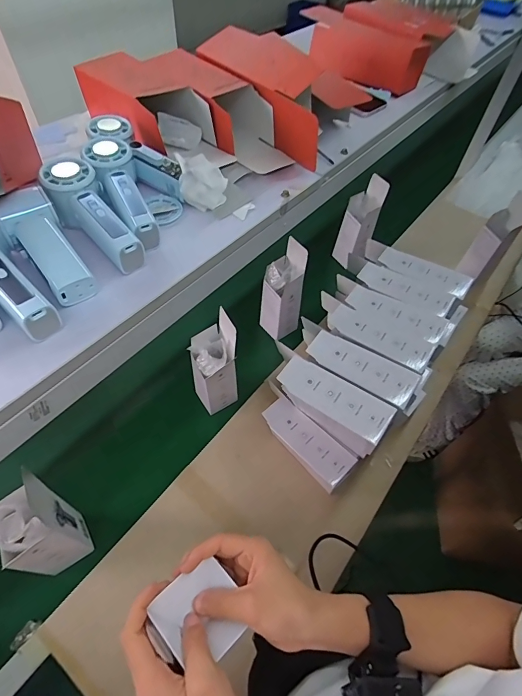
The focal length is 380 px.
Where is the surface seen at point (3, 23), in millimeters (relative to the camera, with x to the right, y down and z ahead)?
(-1086, -1369, 1589)

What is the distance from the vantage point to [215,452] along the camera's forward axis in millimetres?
750

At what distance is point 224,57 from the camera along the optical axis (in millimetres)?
571

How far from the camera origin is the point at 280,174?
55.0 cm

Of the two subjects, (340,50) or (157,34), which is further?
(157,34)

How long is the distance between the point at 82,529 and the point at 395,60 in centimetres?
101.9

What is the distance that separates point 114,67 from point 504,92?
1301 mm

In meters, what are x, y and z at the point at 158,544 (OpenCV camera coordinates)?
(-0.188, 0.361, 0.690)

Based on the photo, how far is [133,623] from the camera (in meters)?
0.302

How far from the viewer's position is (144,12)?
1423 mm

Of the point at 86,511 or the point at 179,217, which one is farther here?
the point at 86,511

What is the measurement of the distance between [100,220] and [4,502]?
1.384 feet

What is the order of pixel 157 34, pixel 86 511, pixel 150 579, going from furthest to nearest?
pixel 157 34 → pixel 86 511 → pixel 150 579

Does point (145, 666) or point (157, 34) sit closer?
point (145, 666)

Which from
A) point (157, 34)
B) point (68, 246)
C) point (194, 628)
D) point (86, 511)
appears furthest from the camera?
point (157, 34)

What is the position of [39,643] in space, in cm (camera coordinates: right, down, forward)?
(-34.3, 45.6, 58.2)

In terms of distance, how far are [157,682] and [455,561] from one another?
1334mm

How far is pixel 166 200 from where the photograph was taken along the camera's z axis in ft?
1.600

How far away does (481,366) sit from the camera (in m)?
1.230

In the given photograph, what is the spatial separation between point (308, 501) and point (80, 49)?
2005 millimetres

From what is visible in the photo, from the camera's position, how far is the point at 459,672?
13.65 inches

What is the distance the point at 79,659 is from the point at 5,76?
140.4 centimetres

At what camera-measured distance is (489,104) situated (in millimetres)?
1235
